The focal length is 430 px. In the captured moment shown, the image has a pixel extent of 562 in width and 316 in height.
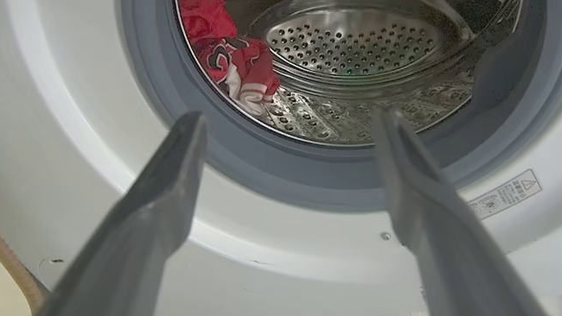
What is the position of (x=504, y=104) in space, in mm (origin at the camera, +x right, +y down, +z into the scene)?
(180, -43, 336)

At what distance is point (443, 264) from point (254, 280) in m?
0.41

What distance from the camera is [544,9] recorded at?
0.890 ft

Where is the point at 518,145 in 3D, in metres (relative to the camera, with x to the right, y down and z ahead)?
(0.189, -0.009, 0.335)

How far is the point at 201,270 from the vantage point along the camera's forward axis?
1.553 feet

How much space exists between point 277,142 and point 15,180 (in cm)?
26.2

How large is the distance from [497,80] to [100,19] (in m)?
0.33

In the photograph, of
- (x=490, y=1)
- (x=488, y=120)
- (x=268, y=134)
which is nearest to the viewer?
(x=488, y=120)

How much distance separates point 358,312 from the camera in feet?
1.56

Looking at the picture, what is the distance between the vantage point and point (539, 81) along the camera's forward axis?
11.74 inches

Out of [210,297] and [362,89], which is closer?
[210,297]

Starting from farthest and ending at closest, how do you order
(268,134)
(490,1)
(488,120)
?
(490,1) > (268,134) > (488,120)

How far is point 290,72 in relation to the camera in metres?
0.75

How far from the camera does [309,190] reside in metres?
0.40

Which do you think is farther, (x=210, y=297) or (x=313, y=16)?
(x=313, y=16)

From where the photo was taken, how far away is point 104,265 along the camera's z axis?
0.07m

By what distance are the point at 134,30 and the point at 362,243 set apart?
0.29 metres

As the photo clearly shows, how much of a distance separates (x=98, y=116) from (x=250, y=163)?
144mm

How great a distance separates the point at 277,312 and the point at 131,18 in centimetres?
34.5

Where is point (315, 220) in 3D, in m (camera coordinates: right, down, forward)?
(0.033, 0.061, 0.430)

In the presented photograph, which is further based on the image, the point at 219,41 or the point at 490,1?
the point at 490,1

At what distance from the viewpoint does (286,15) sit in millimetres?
694

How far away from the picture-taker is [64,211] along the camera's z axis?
45.7 centimetres
